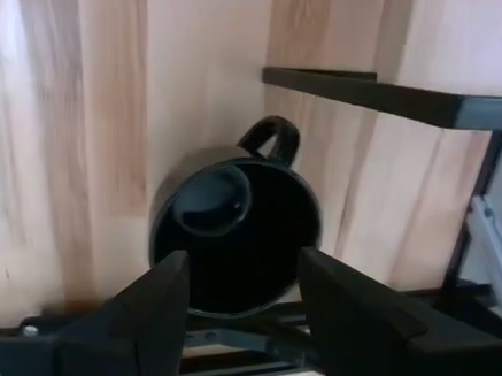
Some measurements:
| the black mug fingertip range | 20.4 centimetres |
